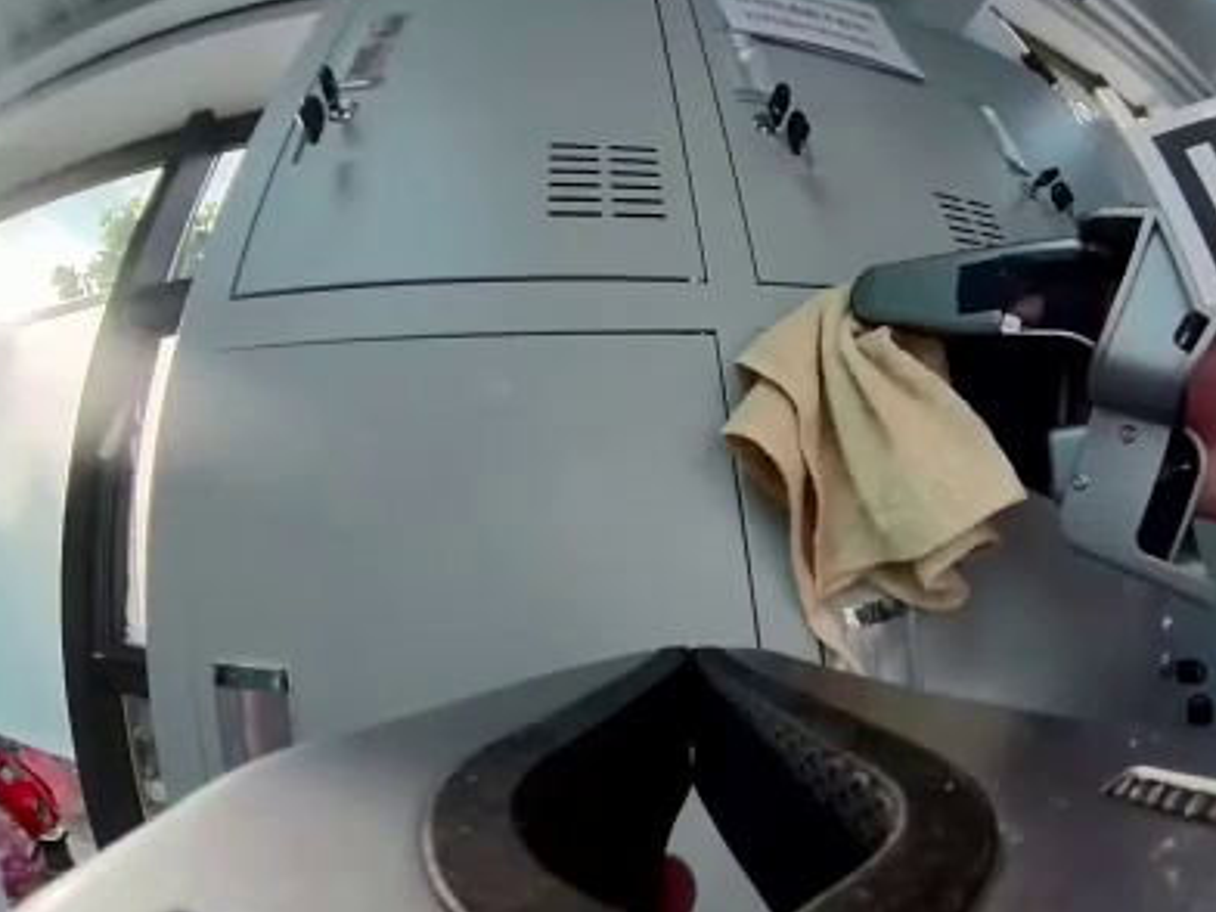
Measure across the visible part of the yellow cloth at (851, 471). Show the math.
True size ≈ 8.6 cm
Opposite edges: (786, 511), (965, 405)
Size in the image = √((965 - 786)² + (511 - 405)²) = 208 px
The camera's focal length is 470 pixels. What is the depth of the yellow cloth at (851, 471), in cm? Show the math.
Distance = focal length · true size / size in the image = 470 · 8.6 / 208 = 19.4 cm
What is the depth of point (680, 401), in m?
0.223
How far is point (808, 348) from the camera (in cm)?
21.1
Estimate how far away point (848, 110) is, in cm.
33.2
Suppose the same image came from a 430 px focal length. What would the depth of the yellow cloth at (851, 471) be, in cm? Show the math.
Distance = focal length · true size / size in the image = 430 · 8.6 / 208 = 17.8 cm
